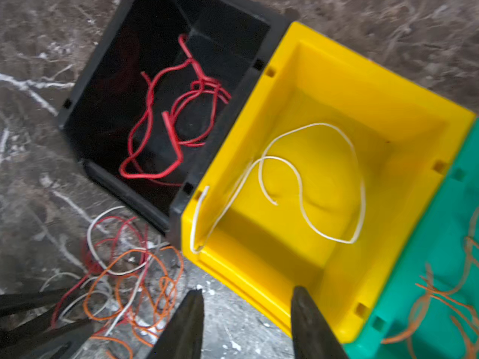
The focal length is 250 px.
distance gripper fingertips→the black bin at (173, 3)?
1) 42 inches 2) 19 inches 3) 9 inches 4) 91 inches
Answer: 3)
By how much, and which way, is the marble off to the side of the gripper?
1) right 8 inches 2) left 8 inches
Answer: 1)
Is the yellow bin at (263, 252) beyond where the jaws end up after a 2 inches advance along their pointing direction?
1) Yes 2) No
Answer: 1)
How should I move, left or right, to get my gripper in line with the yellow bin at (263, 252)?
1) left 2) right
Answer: 2)
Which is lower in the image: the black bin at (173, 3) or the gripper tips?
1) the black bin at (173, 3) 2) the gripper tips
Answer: 2)
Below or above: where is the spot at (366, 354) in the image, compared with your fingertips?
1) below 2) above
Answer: 1)
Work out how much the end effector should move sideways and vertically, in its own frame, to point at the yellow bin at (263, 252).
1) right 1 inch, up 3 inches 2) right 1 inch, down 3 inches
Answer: 2)
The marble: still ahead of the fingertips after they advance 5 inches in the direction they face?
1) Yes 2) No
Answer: 1)
